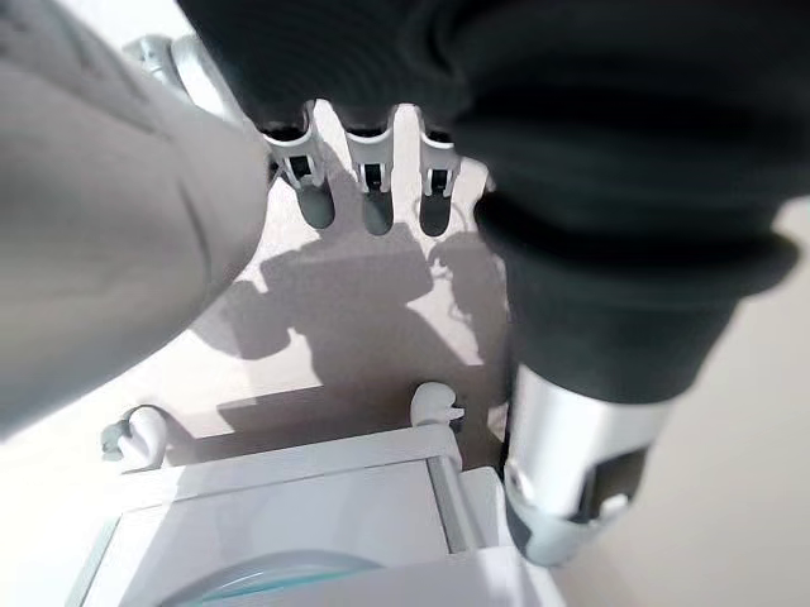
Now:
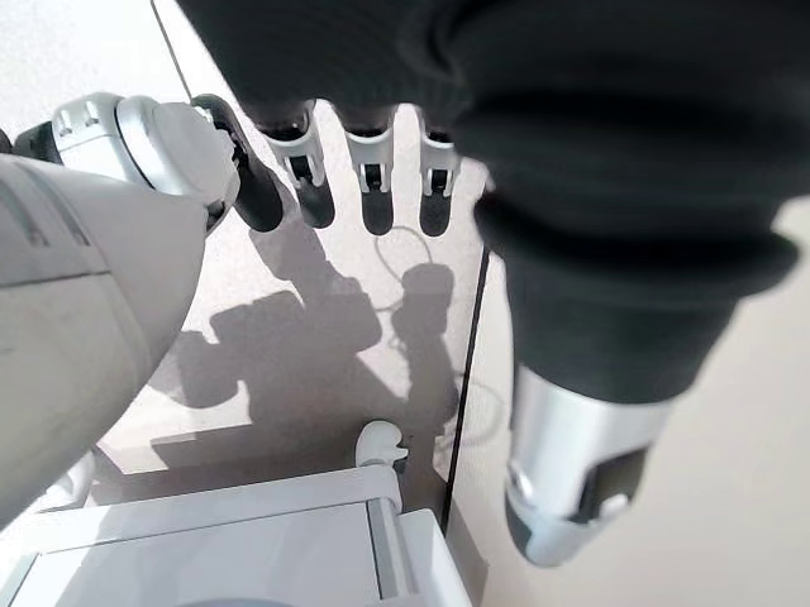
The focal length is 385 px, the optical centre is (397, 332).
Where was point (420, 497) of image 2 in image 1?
[480, 455]
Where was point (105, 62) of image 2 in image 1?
[139, 20]
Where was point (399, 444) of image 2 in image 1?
[453, 404]
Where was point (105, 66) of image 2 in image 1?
[139, 24]
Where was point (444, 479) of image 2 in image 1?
[500, 439]
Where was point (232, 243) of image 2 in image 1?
[276, 205]
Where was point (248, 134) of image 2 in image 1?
hidden
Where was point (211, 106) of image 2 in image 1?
hidden
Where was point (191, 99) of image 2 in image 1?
hidden
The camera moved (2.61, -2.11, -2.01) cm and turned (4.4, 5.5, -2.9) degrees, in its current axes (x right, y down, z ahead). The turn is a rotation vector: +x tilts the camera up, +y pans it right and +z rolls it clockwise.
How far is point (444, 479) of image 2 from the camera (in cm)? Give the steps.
Same point in image 1: (500, 439)
Lens distortion: small
Corrected for the turn = (500, 439) rotated by (-4.4, -5.5, 2.9) degrees = (457, 473)
Disparity in x = 457 - 444 = 13 px
Pixels from centre = 457 - 397 = 60 px
Depth = (focal length * move right - pixels from centre * move ahead) / disparity = (385 * 2.61 - 60 * (-2.01)) / 13 = (1004.85 - (-120.6)) / 13 = 1125.45 / 13 = 86.6 cm
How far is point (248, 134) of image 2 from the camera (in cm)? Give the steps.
Same point in image 1: hidden, so can't triangulate
Depth ≈ 59.2 cm
